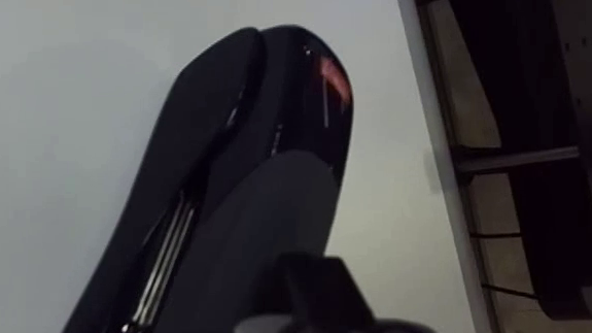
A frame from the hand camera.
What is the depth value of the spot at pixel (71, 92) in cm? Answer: 19.6 cm
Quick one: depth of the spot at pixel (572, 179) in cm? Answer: 42.2 cm
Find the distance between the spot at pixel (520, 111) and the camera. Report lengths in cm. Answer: 42.8 cm
